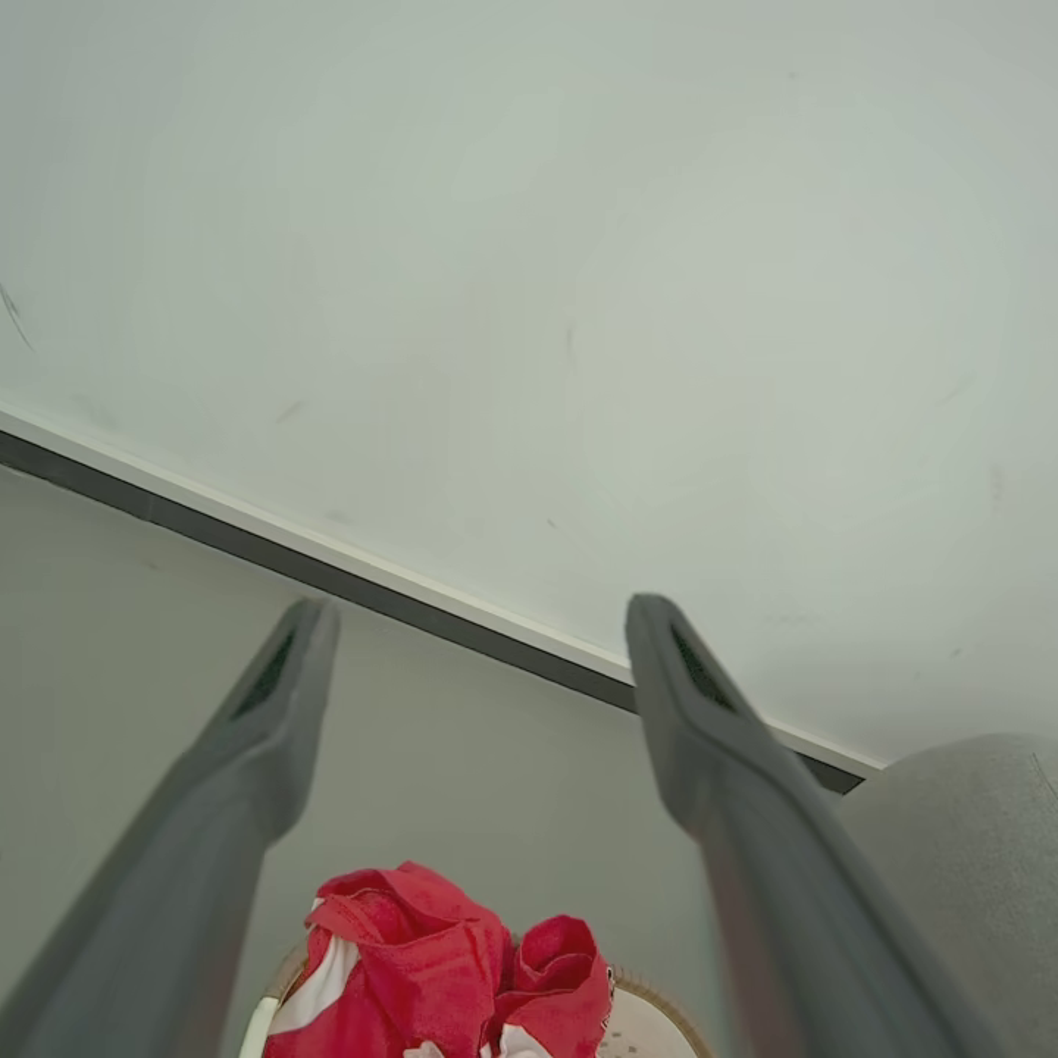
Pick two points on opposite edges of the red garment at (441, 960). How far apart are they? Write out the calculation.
Actual span ≈ 17.0 cm
Edge pixels: (307, 960), (603, 960)
Span in pixels = 603 - 307 = 296 px
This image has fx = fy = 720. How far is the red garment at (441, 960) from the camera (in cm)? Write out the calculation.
Distance = focal length * actual span / span in pixels = 720 * 17.0 / 296 = 41.4 cm
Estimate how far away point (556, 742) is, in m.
0.81
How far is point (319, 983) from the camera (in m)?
0.38
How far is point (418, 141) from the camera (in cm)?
55.4
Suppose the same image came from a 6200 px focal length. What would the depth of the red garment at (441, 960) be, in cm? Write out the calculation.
Distance = focal length * actual span / span in pixels = 6200 * 17.0 / 296 = 356.1 cm
